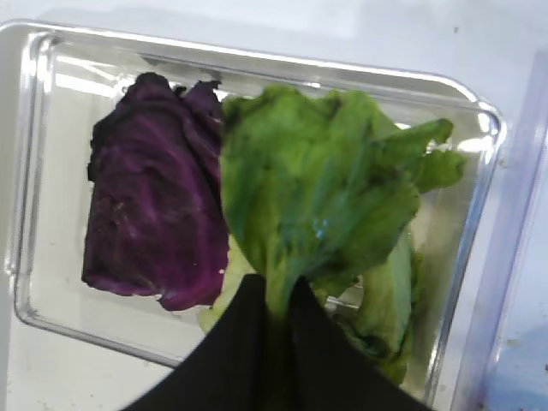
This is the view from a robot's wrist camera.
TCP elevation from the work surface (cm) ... 10
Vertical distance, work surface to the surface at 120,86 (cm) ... 0
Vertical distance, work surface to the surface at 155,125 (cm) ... 4
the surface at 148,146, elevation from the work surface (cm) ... 4
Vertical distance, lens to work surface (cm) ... 21
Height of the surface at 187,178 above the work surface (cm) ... 4
